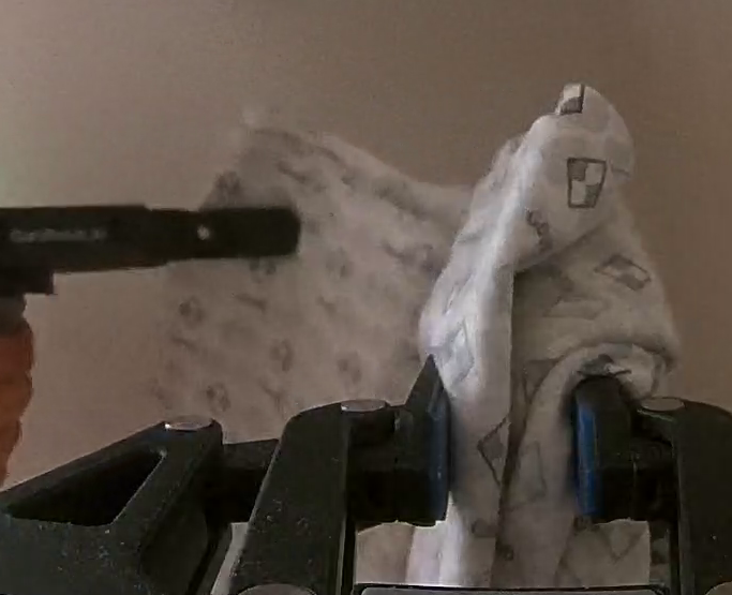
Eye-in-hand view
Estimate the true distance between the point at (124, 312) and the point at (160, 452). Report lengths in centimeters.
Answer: About 38.9 centimeters.
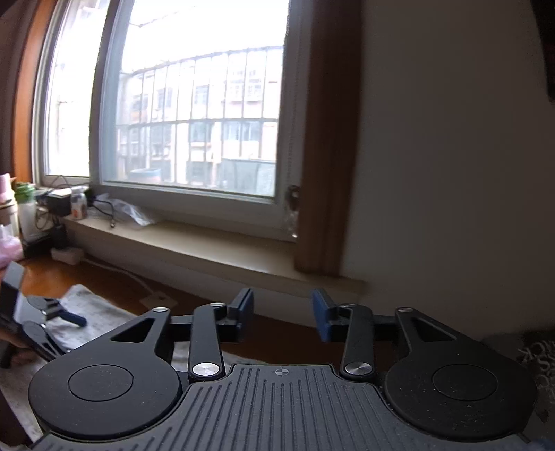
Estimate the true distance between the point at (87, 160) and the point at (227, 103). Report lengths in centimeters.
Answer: About 52.6 centimeters.
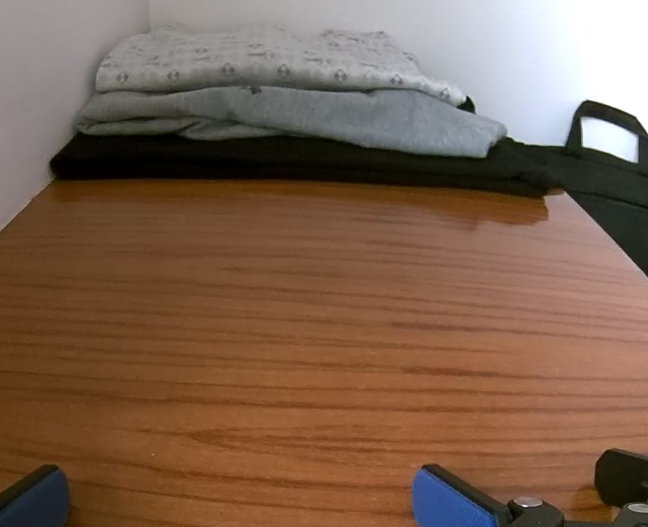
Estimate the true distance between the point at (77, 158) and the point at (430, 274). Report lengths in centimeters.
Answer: About 24.9 centimeters.
